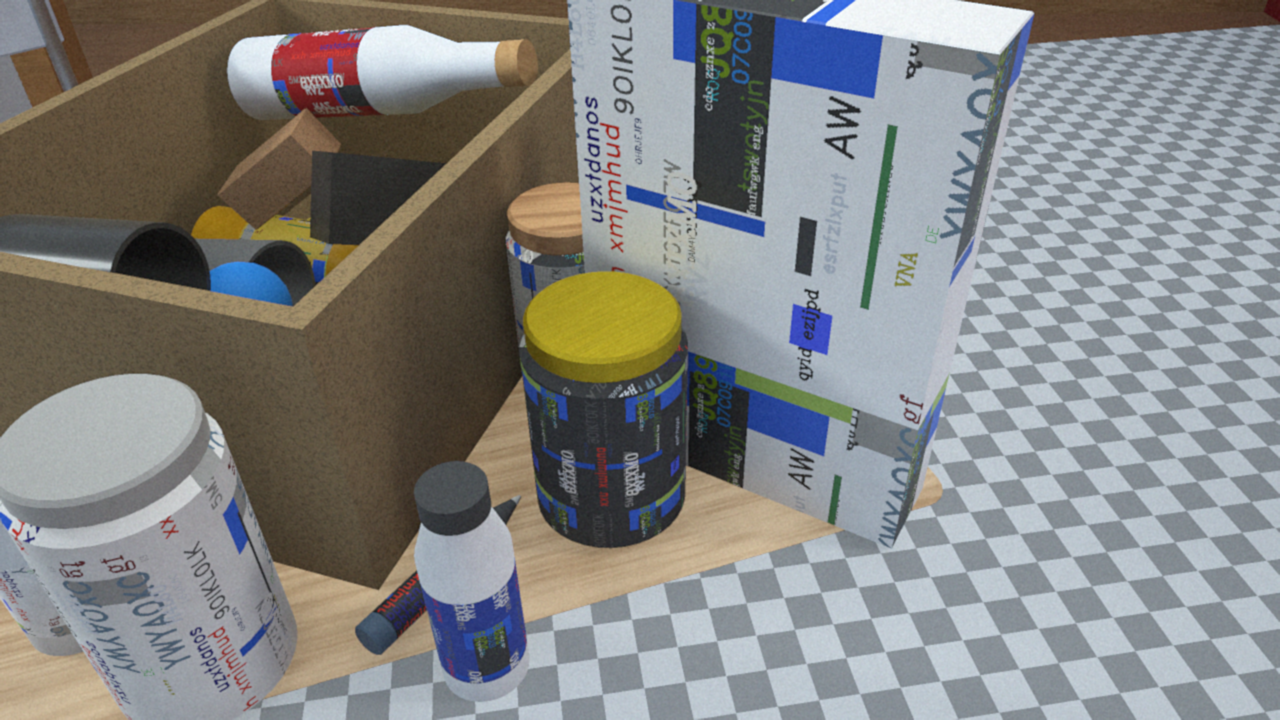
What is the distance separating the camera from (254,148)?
2.507 feet

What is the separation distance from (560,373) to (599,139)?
11.8 centimetres

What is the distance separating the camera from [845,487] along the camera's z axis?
0.51m

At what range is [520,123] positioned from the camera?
1.845 feet

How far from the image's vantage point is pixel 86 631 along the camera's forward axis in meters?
0.38

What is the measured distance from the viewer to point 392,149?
80.7 centimetres

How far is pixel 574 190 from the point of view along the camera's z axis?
56.1cm

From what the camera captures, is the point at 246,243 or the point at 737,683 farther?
the point at 246,243

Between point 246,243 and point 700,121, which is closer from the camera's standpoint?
point 700,121

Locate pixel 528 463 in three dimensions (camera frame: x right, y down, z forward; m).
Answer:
(-0.068, 0.063, 0.570)

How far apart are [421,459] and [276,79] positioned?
1.090 ft

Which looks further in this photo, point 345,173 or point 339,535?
point 345,173

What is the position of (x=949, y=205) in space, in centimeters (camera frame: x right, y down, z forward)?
(12.7, -6.4, 38.7)

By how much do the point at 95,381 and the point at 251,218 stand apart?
0.30 metres

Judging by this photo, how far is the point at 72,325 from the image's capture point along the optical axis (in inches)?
17.37

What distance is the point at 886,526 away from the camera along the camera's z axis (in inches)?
19.86

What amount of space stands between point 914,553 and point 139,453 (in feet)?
1.24
